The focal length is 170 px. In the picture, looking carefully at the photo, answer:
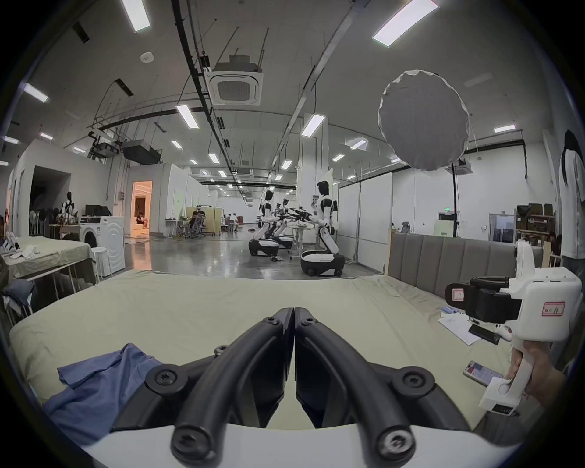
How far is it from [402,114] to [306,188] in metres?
5.415

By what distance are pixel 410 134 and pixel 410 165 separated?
270 mm

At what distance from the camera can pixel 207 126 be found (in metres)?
6.160

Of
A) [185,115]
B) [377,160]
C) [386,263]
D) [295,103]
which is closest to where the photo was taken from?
[386,263]

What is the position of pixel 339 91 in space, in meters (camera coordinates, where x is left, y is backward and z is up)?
(-1.494, -4.190, 4.598)

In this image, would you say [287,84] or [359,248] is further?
[287,84]

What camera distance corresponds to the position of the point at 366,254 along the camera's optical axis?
3.273m

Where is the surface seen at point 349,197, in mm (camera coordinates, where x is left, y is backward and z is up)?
(-1358, -3958, 896)

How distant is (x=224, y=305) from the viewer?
2.220 feet

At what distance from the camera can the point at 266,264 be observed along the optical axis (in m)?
3.425

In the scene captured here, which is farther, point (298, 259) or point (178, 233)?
point (178, 233)

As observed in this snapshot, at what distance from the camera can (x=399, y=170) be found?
7216mm

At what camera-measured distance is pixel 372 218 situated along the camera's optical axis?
3081 millimetres

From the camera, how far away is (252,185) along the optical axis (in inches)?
328.76

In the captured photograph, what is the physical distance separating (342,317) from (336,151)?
9088 millimetres

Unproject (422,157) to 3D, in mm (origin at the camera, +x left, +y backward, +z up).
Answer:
(-1053, -1054, 623)

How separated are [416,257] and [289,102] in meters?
6.475

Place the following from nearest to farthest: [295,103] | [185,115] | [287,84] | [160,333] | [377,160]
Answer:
[160,333] < [185,115] < [287,84] < [295,103] < [377,160]

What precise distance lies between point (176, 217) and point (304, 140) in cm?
639.3

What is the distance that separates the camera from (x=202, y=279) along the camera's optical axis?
959mm

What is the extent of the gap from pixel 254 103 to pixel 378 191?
10.051ft

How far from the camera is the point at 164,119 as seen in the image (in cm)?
512.8

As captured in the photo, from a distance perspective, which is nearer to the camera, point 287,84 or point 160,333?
point 160,333
